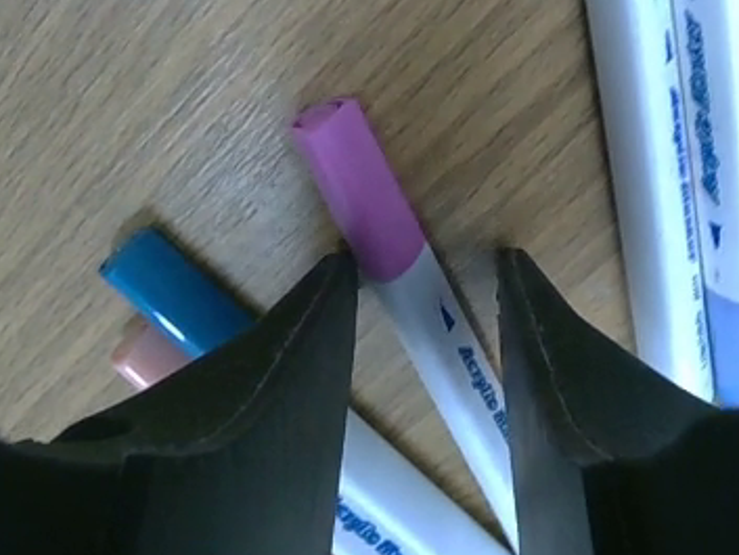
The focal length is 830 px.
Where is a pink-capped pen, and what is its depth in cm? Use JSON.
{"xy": [373, 214], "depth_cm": 13.8}
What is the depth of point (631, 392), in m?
0.083
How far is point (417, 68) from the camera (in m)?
0.137
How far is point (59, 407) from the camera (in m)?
0.165
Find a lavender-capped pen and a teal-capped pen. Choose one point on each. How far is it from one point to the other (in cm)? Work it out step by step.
Lavender-capped pen: at (714, 51), depth ≈ 12.6 cm
Teal-capped pen: at (172, 287), depth ≈ 14.5 cm
Offset across the image ≈ 9.8 cm
Depth offset = 14.5 - 12.6 = 1.9 cm
Total distance = sqrt(offset across the image^2 + depth offset^2) = sqrt(9.8^2 + 1.9^2) = 10.0 cm
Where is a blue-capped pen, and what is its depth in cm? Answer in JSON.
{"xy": [626, 32], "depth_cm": 12.5}
